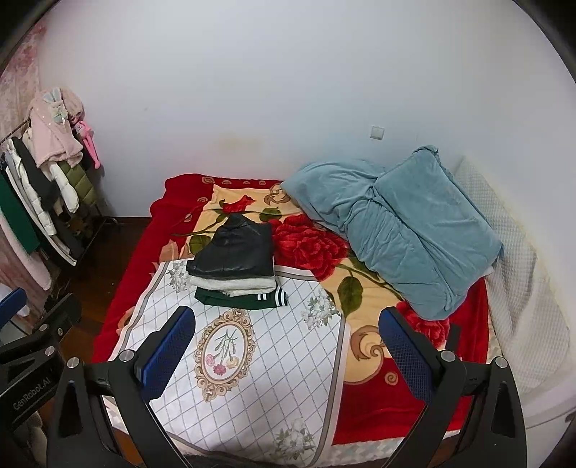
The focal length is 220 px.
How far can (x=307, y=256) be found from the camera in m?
1.127

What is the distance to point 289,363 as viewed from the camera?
0.786 m

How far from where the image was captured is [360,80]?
100.3 centimetres

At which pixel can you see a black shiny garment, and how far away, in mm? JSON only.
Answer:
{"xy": [236, 252], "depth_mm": 889}

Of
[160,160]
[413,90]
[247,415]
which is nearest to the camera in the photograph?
[247,415]

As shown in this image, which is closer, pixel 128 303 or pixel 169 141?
pixel 128 303

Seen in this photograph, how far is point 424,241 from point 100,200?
2.808 metres

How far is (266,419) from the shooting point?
62.0 cm

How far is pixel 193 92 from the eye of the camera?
107.5 centimetres

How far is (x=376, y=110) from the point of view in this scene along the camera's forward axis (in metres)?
1.140

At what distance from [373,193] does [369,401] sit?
0.997 metres

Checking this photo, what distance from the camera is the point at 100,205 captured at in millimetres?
1745

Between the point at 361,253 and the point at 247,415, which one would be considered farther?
the point at 361,253

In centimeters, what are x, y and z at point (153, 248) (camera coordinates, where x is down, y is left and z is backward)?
(2.5, 74.8, -107.3)

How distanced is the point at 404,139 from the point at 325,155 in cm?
58.6

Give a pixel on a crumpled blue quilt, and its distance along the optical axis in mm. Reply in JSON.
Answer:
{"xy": [400, 230], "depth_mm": 1012}

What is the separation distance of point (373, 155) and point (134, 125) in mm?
1781

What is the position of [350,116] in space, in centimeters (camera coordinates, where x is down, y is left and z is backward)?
(-80.6, -39.2, -119.3)

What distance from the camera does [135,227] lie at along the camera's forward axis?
1.835 m
